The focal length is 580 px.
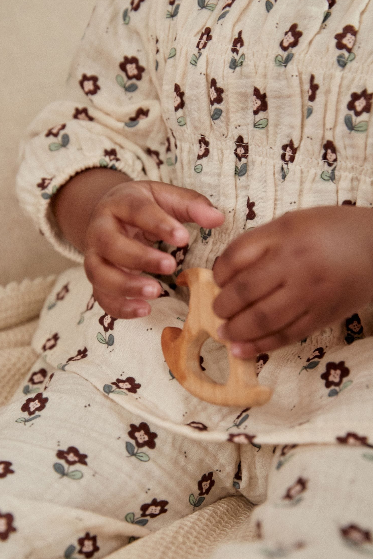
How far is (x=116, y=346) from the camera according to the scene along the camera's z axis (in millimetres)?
605

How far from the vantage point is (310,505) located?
1.30ft

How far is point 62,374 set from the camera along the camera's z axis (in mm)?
611

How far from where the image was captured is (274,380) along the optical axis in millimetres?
567

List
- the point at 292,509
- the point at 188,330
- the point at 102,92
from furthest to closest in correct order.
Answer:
the point at 102,92, the point at 188,330, the point at 292,509

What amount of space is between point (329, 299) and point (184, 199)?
0.19 m

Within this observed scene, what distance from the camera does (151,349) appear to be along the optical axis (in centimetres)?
59

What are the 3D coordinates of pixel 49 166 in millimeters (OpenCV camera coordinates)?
(-163, -135, 697)

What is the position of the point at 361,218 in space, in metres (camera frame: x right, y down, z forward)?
(0.13, -0.05, 0.45)

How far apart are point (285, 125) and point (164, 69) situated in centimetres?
17

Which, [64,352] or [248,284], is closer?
[248,284]

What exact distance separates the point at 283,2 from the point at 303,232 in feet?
0.93

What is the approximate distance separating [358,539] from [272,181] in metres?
0.35

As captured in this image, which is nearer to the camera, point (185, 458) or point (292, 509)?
point (292, 509)

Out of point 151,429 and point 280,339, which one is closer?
point 280,339

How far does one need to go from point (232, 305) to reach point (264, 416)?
135mm

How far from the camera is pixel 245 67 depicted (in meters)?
0.59

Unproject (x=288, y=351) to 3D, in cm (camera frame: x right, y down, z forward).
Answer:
(10, 7, 59)

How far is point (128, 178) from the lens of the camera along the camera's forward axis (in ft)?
2.29

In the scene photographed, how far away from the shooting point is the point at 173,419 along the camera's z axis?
542 mm

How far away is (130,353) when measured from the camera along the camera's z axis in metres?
0.60

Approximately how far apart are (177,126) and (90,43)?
0.57 feet

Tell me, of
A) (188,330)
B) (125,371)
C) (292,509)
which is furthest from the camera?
(125,371)
